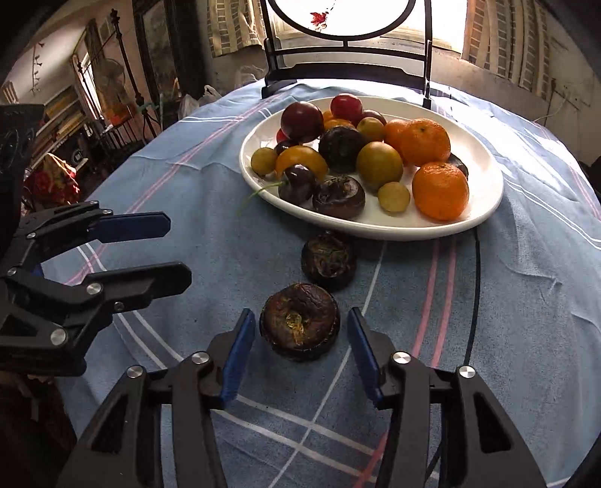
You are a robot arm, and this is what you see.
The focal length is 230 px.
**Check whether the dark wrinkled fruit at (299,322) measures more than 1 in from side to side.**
yep

